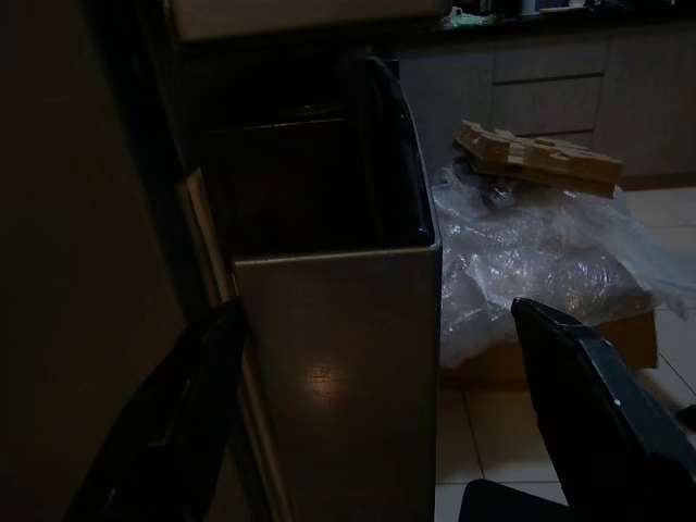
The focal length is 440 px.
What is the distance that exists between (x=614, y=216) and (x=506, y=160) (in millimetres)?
268

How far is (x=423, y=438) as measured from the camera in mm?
127

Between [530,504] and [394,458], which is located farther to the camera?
[530,504]

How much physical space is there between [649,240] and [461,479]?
0.655m

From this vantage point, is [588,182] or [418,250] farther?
[588,182]

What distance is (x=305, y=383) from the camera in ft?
0.387

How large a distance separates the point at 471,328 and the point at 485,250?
0.551 feet

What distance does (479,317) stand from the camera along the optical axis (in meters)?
0.841

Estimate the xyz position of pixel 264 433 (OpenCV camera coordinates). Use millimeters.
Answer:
(-25, 51, 129)

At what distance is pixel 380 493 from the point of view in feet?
0.456

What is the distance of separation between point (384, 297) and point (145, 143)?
64mm

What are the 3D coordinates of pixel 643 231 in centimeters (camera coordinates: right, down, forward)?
(65.1, -6.6, 98.0)

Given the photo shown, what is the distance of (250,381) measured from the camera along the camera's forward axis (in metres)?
0.119

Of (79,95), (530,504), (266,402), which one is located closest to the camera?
(79,95)

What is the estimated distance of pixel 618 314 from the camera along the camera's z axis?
903mm

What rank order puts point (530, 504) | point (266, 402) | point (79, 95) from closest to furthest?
point (79, 95) → point (266, 402) → point (530, 504)

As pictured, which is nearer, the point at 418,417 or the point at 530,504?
the point at 418,417

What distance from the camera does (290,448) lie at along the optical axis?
0.131m

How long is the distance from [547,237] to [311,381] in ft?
2.998

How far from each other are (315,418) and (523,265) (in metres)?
0.837

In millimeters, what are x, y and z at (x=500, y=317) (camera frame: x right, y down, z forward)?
(285, 107, 844)

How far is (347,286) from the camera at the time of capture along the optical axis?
0.335 feet

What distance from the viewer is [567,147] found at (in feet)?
3.286
